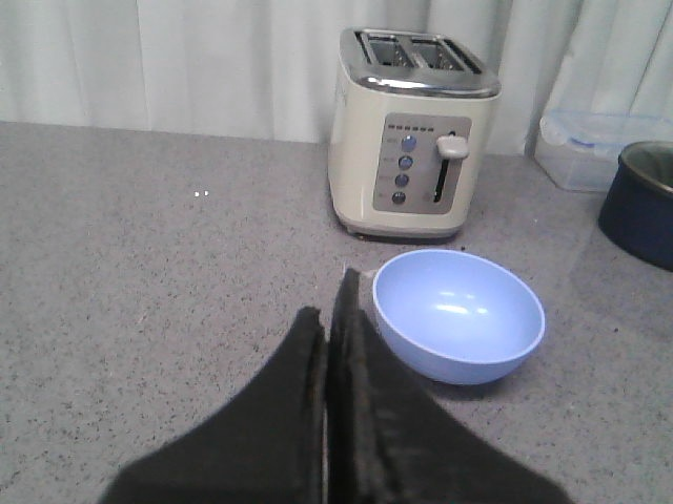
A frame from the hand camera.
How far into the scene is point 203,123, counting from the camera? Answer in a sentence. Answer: The scene depth at point 203,123 is 760 mm.
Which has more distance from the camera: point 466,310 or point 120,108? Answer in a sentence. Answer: Depth comparison of point 120,108 and point 466,310: the farther is point 120,108.
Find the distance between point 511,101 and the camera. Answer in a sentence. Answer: Looking through the camera, point 511,101 is about 752 mm away.
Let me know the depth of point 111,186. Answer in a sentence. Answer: Point 111,186 lies at roughly 622 mm from the camera.
